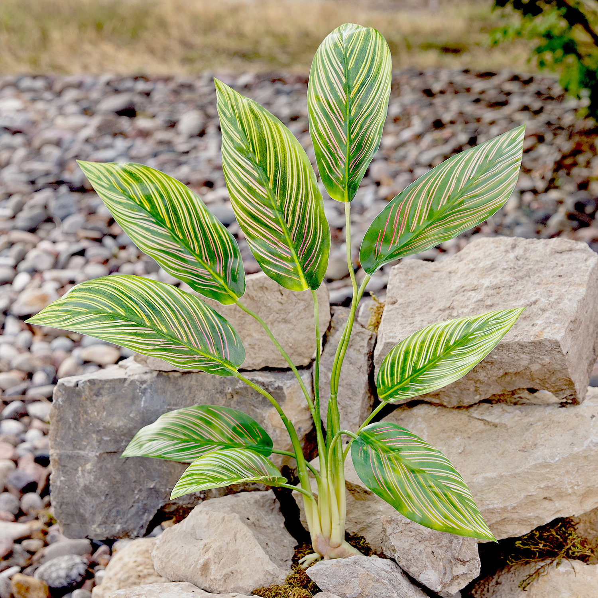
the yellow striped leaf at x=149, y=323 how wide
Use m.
0.09
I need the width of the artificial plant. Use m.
0.68
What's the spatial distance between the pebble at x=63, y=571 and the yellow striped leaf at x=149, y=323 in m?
0.47
